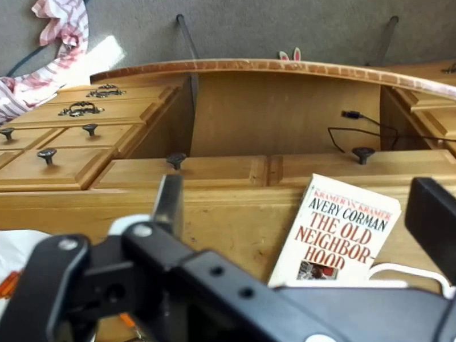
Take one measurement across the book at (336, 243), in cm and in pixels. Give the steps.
True size ≈ 10.7 cm
Edge pixels: (291, 225), (374, 259)
Apparent size = √((374 - 291)² + (259 - 225)²) = 90 px
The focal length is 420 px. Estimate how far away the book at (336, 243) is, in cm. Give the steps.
Depth = focal length · true size / apparent size = 420 · 10.7 / 90 = 49.9 cm
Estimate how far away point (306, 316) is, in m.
0.075
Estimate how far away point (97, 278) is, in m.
0.109
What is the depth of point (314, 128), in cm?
83.9
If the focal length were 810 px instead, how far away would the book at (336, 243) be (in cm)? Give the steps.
Depth = focal length · true size / apparent size = 810 · 10.7 / 90 = 96.3 cm
